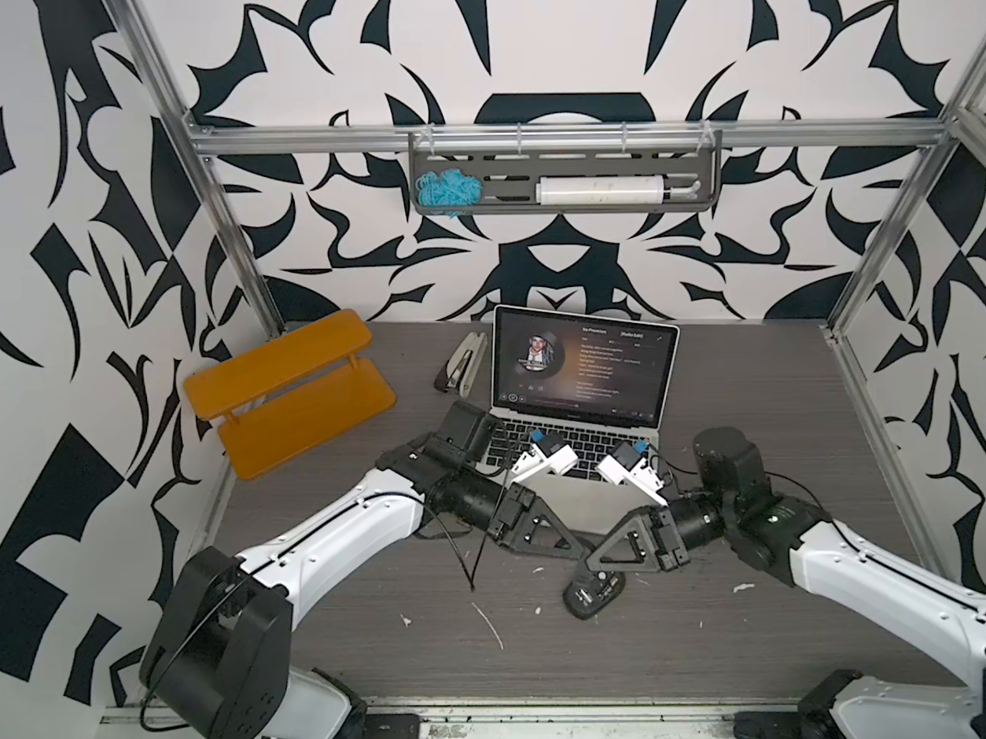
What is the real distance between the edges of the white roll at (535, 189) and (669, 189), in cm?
20.4
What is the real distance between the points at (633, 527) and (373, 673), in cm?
43.0
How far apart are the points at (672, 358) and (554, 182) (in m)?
0.34
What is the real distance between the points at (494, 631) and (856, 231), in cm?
94.2
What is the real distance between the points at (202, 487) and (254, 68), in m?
0.67
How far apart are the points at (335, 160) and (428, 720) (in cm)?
85.5
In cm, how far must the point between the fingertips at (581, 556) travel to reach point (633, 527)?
6.7
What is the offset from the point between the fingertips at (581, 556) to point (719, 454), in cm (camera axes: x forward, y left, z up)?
-4.1, -14.2, 12.0
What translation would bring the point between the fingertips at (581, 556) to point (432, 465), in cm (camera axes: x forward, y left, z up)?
-3.6, 16.2, 10.7
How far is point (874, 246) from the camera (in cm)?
110.5
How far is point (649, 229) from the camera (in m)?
1.10
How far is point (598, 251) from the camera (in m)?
1.14
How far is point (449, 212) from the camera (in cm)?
93.3
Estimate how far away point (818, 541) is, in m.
0.58
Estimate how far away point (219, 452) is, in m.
1.05
